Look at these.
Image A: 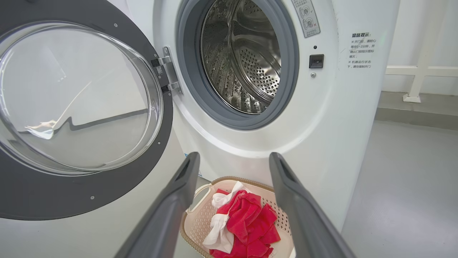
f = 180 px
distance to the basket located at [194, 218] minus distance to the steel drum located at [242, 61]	-0.221 meters
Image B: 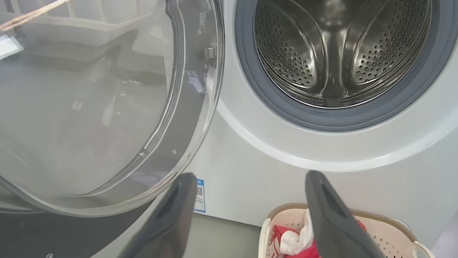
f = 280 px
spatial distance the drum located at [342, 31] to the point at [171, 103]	0.487 meters
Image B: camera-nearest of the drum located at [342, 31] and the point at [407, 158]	the point at [407, 158]
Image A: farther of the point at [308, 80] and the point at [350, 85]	the point at [308, 80]
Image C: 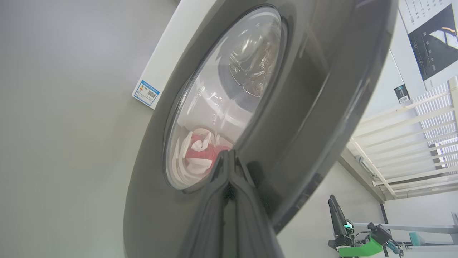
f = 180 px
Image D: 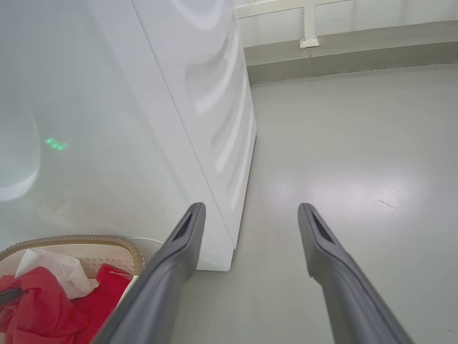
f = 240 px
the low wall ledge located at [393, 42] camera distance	0.750 meters
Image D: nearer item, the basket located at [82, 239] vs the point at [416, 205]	the basket located at [82, 239]
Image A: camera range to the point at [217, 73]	0.621 meters
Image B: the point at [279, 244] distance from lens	0.506 meters
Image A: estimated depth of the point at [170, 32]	0.456 meters
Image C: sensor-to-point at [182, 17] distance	0.410 meters
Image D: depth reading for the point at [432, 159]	0.462 meters
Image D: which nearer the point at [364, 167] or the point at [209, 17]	the point at [209, 17]
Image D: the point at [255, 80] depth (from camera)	0.878 meters
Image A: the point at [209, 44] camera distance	0.558 meters
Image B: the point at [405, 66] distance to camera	0.427 meters
